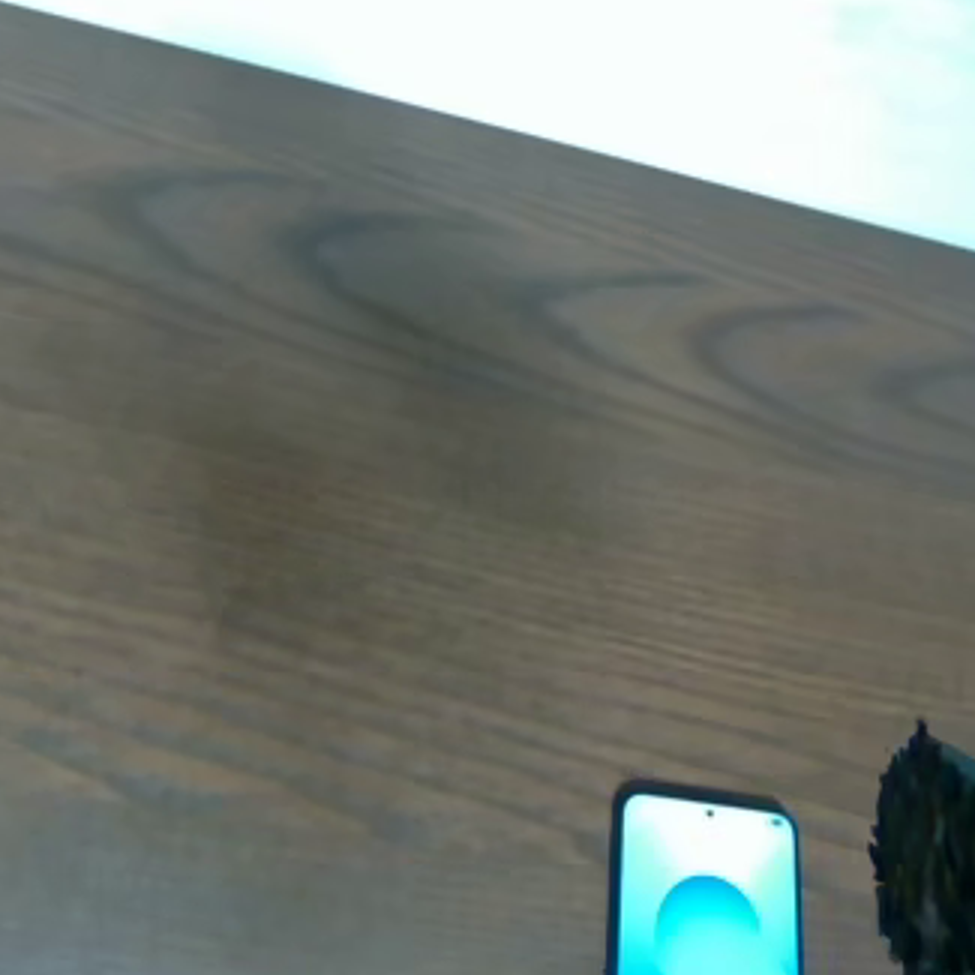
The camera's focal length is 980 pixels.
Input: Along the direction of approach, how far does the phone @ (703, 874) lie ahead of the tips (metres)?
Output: Measured along the approach axis, the fingertips are short of the phone @ (703, 874) by 0.193 m.
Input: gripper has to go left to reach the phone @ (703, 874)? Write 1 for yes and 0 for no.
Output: 0
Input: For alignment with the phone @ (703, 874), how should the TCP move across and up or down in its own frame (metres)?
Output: The sideways and vertical offset from the gripper's axis to the phone @ (703, 874) is 0.109 m to the right and 0.241 m down.
